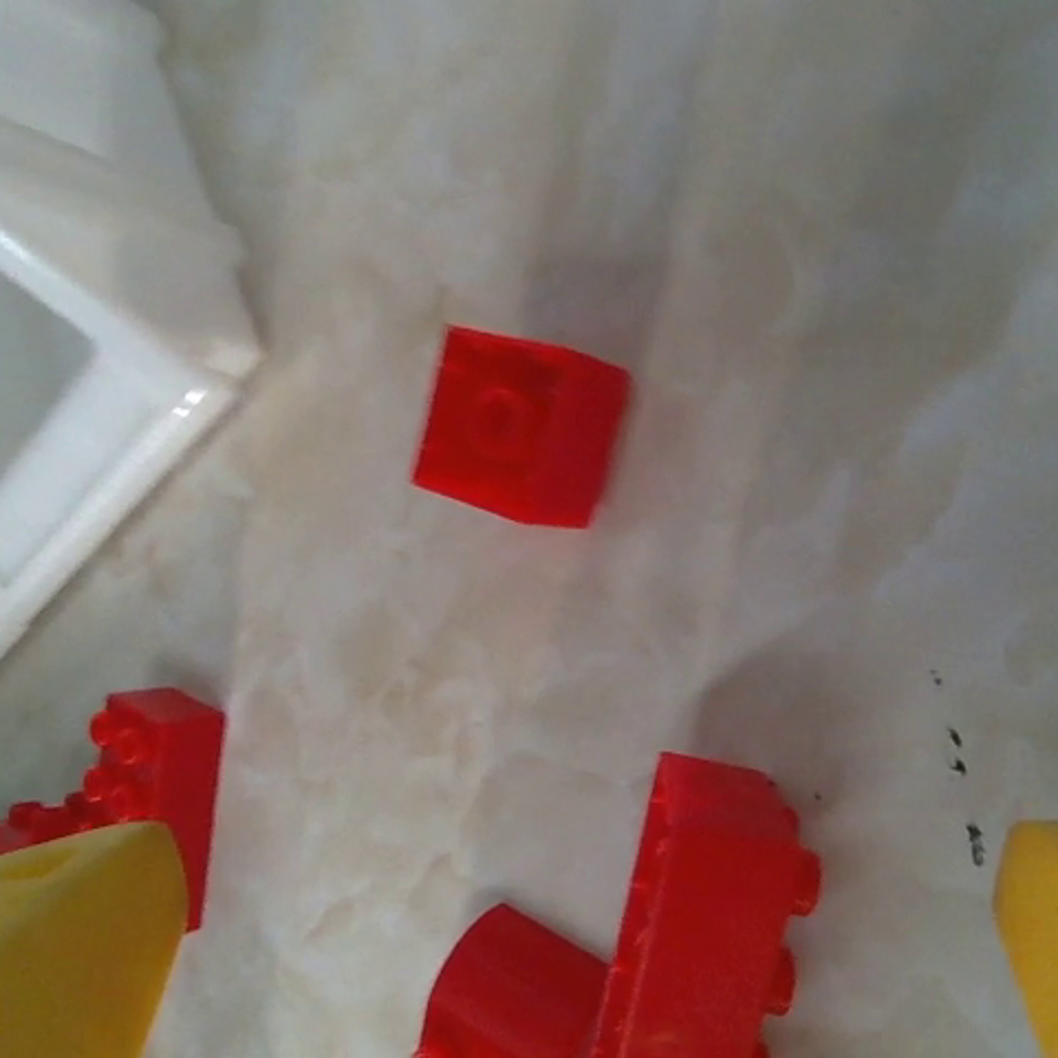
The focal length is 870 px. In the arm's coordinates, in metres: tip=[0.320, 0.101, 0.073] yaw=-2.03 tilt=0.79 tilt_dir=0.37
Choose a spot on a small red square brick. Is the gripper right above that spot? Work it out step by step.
Small red square brick: at (521, 424)
Going straight down, the gripper lands at: (822, 764)
Gap right in the image ≈ -0.045 m
Gap up in the image ≈ 0.059 m
Image right, in the arm's axes = (cos(yaw), sin(yaw)) = (cos(-2.03), sin(-2.03)) = (-0.443, -0.896)
Image up, in the arm's axes = (-sin(yaw), cos(yaw)) = (0.896, -0.443)
Move = gap right · image right + gap up · image up = -0.045 · (-0.443, -0.896) + 0.059 · (0.896, -0.443) = (0.073, 0.014) m
Goal = tip + move = (0.320, 0.101) + (0.073, 0.014) = (0.393, 0.115) m
Distance to move = √(0.073² + 0.014²) = 0.074 m
Lined up (within 0.02 m)? 0.074 ≥ 0.02, so no
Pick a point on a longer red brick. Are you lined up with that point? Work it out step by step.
Longer red brick: at (715, 893)
Going straight down, the gripper lands at: (822, 764)
Gap right in the image ≈ -0.003 m
Gap up in the image ≈ -0.014 m
Image right, in the arm's axes = (cos(yaw), sin(yaw)) = (cos(-2.03), sin(-2.03)) = (-0.443, -0.896)
Image up, in the arm's axes = (-sin(yaw), cos(yaw)) = (0.896, -0.443)
Move = gap right · image right + gap up · image up = -0.003 · (-0.443, -0.896) + (-0.014) · (0.896, -0.443) = (-0.011, 0.009) m
Goal = tip + move = (0.320, 0.101) + (-0.011, 0.009) = (0.309, 0.110) m
Distance to move = √((-0.011)² + 0.009²) = 0.014 m
Lined up (within 0.02 m)? 0.014 < 0.02, so yes
